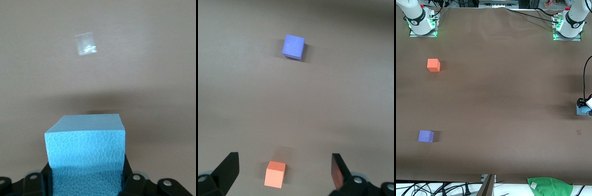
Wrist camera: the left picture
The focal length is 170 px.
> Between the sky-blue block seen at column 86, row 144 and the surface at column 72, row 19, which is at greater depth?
The surface at column 72, row 19
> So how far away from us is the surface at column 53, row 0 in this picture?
22.9 centimetres
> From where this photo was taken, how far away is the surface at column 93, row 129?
12.6 centimetres
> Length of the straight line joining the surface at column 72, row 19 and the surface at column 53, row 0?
3.5 centimetres
